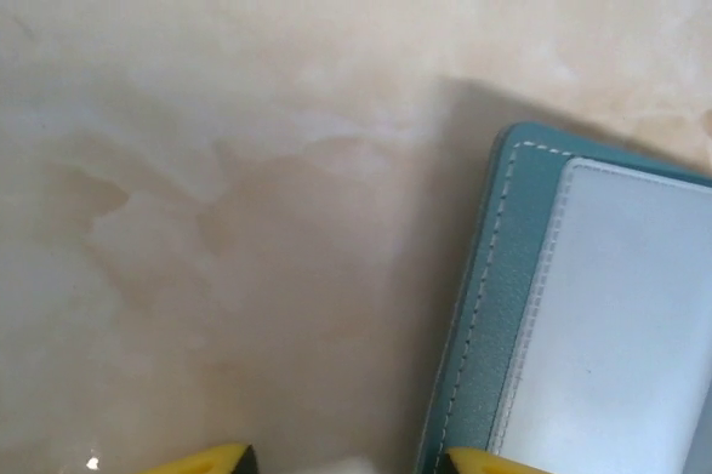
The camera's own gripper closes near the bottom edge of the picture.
Relative move from jaws to the teal folding wallet @ (531, 156)? Roughly is fine. Right: 31 millimetres, up: 57 millimetres and forward: 15 millimetres
State the distance between the gripper fingertips and the blue-grey stitched folding wallet @ (593, 348). Roughly is fine. 59 millimetres
